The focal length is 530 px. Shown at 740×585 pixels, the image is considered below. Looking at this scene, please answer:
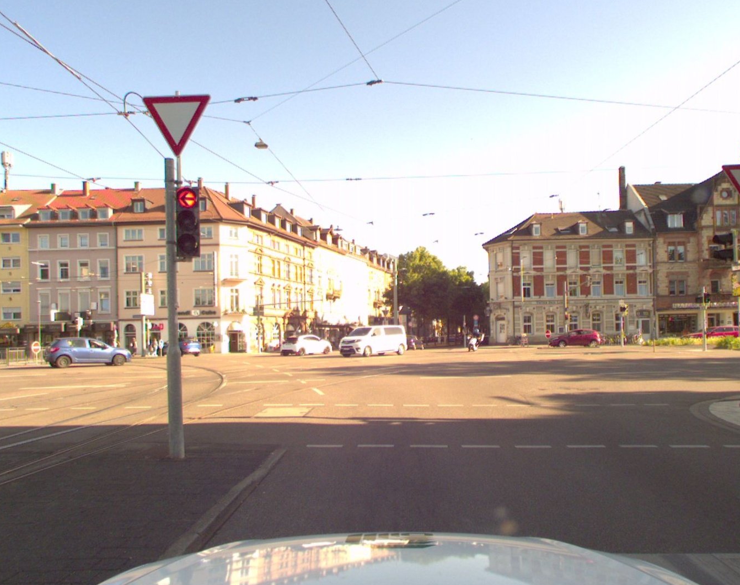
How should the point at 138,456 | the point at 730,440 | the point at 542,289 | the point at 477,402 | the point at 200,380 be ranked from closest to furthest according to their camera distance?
the point at 138,456
the point at 730,440
the point at 477,402
the point at 200,380
the point at 542,289

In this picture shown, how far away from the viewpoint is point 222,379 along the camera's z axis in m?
18.0

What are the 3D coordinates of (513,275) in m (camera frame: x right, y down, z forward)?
(15.54, -1.65, 57.44)

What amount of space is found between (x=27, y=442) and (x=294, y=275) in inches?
2553

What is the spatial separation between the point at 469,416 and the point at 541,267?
2023 inches

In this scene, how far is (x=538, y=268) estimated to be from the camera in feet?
188

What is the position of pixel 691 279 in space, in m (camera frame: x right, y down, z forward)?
(34.49, -1.25, 56.61)

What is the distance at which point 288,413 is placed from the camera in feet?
31.0

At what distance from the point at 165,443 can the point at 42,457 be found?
1.41 m

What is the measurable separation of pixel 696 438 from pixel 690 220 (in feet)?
195

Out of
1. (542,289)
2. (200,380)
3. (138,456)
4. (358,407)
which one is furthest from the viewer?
(542,289)

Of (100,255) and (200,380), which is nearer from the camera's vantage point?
(200,380)

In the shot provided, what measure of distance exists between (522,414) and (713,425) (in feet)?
9.57

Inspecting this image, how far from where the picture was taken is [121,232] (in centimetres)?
5960

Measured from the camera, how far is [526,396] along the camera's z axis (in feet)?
38.4

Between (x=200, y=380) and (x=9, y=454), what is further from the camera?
(x=200, y=380)

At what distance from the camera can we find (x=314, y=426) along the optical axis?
27.2 feet

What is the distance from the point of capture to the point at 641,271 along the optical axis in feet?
186

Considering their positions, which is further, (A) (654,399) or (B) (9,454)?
(A) (654,399)

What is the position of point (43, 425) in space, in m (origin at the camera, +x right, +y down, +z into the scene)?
(-5.44, 2.21, 8.93)

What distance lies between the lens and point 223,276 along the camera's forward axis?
58643mm

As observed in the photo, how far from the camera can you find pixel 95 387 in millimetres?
15568

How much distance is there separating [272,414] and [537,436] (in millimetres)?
4509
